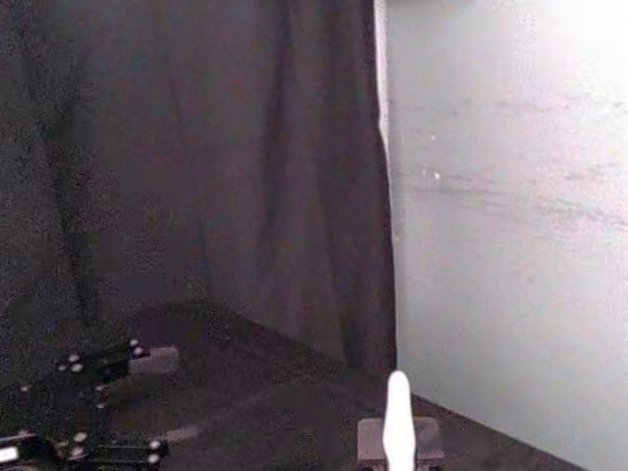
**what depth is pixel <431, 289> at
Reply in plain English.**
Maybe 88.7 cm.

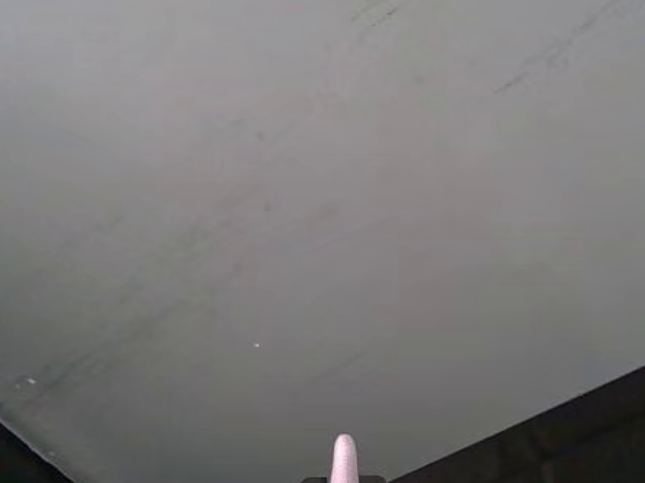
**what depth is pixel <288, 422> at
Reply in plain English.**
Maybe 79.3 cm.

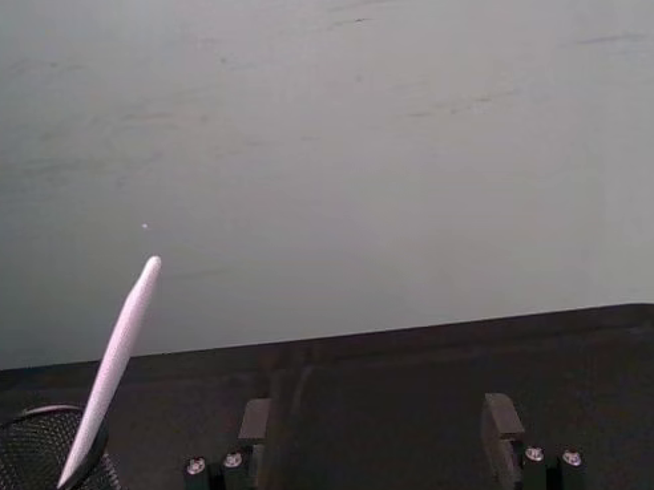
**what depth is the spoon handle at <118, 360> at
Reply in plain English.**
Maybe 21.7 cm.

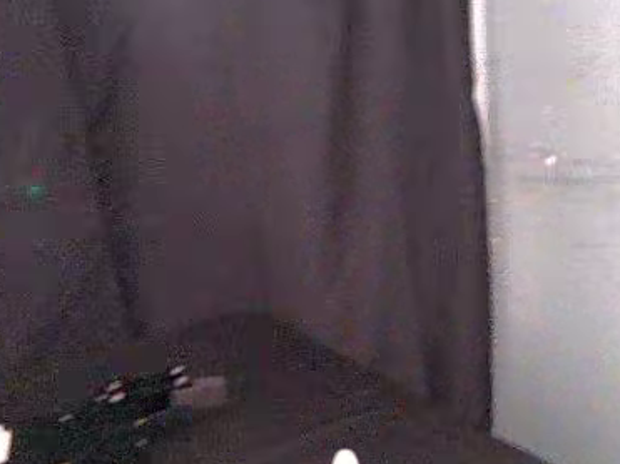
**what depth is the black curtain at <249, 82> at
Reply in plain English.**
Maybe 81.7 cm.

